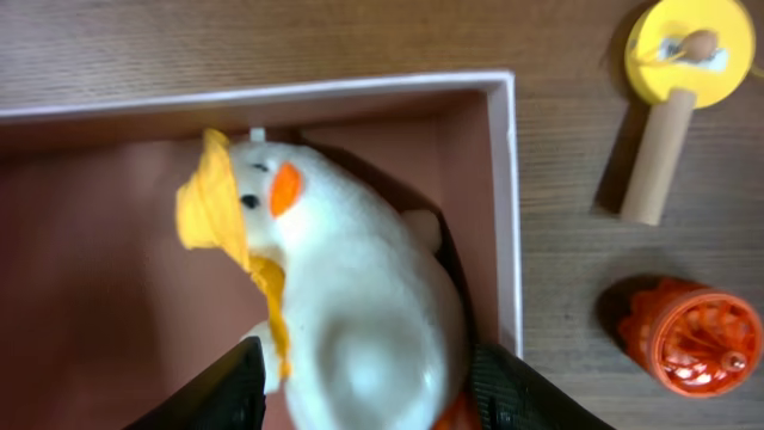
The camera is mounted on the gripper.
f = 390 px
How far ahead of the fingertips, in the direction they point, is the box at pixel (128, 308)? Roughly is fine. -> 8 centimetres
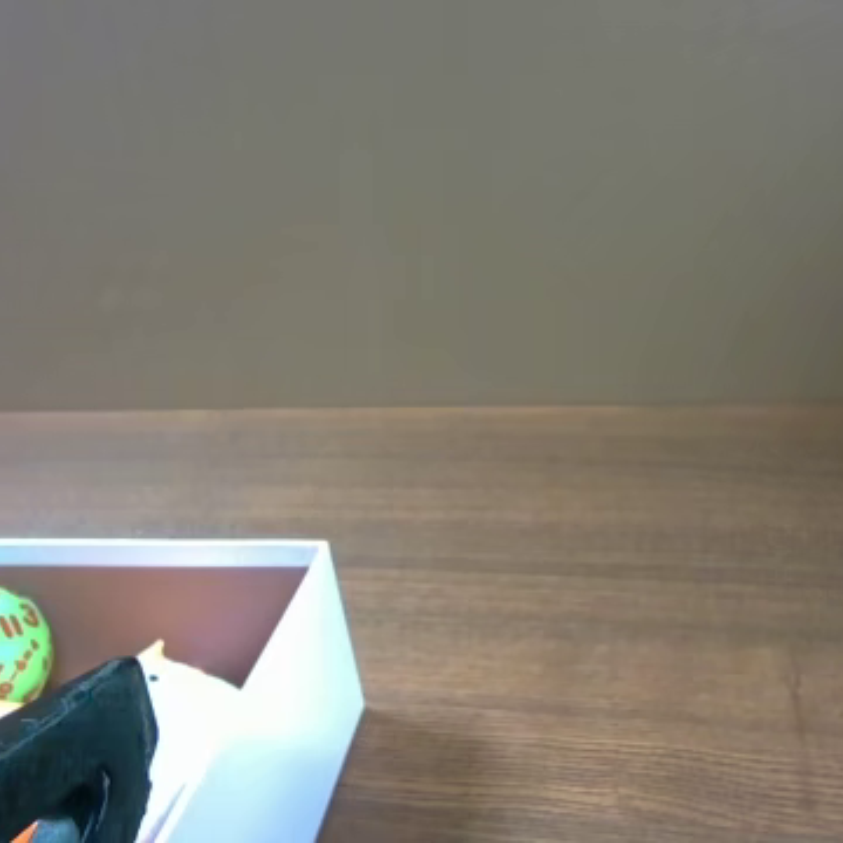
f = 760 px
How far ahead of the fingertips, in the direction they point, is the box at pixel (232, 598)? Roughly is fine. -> 19 centimetres
